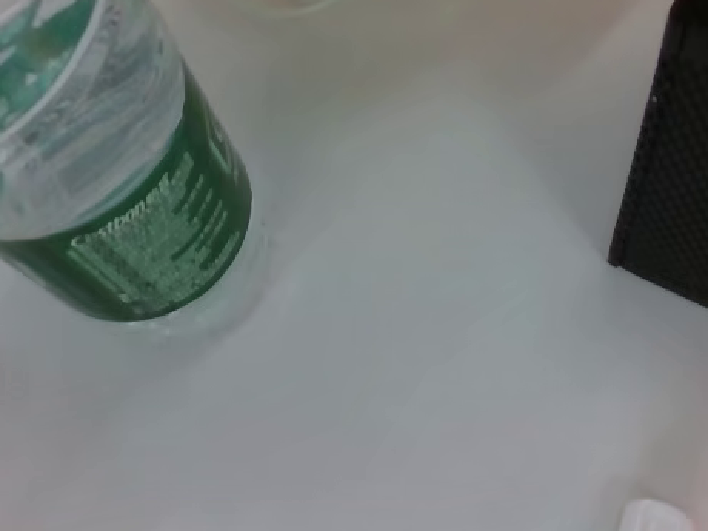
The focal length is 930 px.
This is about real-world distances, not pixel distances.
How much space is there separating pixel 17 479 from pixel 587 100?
0.188 m

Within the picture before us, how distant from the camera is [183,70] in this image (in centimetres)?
19.4

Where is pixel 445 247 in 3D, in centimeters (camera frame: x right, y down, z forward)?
(2.5, -0.5, 25.7)

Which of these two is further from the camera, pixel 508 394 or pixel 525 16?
pixel 525 16

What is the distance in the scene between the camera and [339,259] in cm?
26.0

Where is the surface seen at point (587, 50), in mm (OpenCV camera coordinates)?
(68, -63, 273)

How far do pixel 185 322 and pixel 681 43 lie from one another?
0.461ft

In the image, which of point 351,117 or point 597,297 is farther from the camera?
point 351,117

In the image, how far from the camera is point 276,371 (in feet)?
0.824

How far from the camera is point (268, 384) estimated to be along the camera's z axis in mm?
250

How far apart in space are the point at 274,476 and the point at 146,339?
5.4 cm

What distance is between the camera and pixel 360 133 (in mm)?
275

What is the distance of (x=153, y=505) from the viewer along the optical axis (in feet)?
0.796

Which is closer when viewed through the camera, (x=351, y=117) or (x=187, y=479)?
(x=187, y=479)

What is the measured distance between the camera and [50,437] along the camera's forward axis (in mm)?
254

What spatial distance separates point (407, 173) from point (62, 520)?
0.132 meters

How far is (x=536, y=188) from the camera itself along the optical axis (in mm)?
259

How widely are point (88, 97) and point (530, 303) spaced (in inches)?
5.13

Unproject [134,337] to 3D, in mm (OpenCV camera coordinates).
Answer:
(-61, 20, 261)

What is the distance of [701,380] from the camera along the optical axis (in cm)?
23.3

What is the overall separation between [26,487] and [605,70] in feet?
0.648
